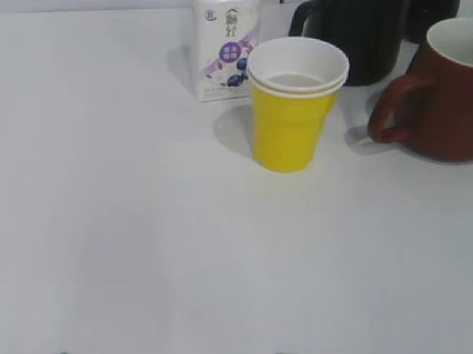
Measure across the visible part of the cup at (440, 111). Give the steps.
Real span: about 10.5 cm
Edges: (440, 22), (440, 160)
Span in pixels = 160 - 22 = 138 px
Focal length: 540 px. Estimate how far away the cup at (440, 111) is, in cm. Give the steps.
Depth = focal length * real span / span in pixels = 540 * 10.5 / 138 = 41.1 cm
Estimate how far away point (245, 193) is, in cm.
42.2
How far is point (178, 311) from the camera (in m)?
0.348
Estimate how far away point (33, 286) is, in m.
0.367
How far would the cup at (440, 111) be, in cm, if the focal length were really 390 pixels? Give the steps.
Depth = focal length * real span / span in pixels = 390 * 10.5 / 138 = 29.7 cm
